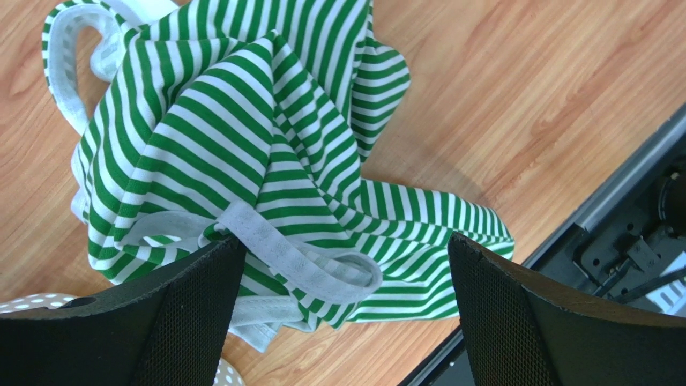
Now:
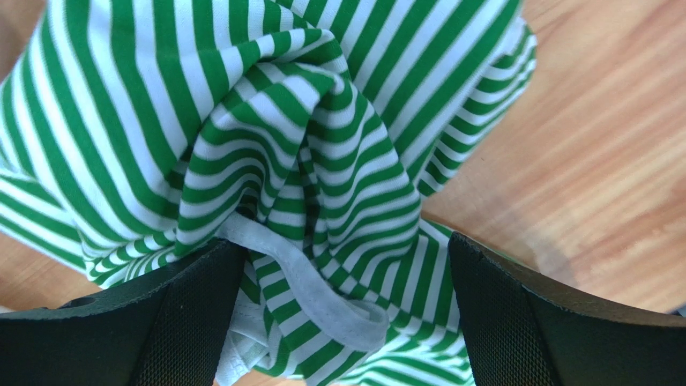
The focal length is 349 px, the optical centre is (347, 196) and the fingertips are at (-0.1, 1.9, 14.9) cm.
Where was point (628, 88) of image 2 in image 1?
[477, 75]
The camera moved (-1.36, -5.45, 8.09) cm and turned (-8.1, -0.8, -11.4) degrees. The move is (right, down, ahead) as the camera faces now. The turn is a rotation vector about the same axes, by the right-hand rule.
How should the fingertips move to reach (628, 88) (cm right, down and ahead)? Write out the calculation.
Same point in image 1: (477, 75)
Lens distortion: small
With the camera's turn undone = (477, 75) rotated by (8.1, 0.8, 11.4) degrees = (518, 47)
Disparity in x = 518 - 628 = -110 px
Pixels from centre = 518 - 347 = 171 px
Depth = (focal length * move right - pixels from centre * move ahead) / disparity = (349 * (-1.36) - 171 * 8.09) / (-110) = (-474.64 - 1383.39) / (-110) = -1858.03 / (-110) = 16.9 cm
Right of the camera: about 13.8 cm
Down from the camera: about -5.3 cm
Offset = (right, down, depth) - fingertips = (13.8, -5.3, 16.9) - (-0.1, 1.9, 14.9) = (13.9, -7.2, 2.0) cm
Would closing now pinch that exact spot? no
